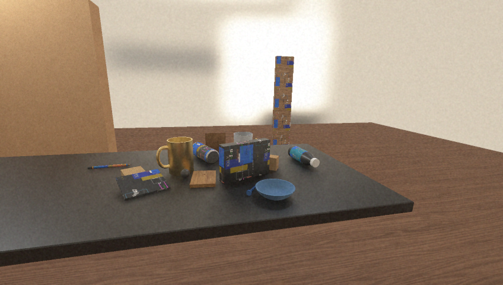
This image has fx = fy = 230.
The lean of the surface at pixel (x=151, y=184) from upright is 77 degrees.
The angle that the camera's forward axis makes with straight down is 76 degrees.
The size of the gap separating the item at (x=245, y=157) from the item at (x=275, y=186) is 7.9 centimetres.
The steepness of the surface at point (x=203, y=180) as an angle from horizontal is 1 degree.
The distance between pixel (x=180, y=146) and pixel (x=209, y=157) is 13.7 centimetres.
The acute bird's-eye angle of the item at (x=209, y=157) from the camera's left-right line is 52 degrees.
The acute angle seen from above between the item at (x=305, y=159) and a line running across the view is 69 degrees.
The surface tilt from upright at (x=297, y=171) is 90 degrees.
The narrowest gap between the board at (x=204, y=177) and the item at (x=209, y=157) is 7.4 centimetres.
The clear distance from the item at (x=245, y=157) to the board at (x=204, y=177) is 1.1 centimetres.
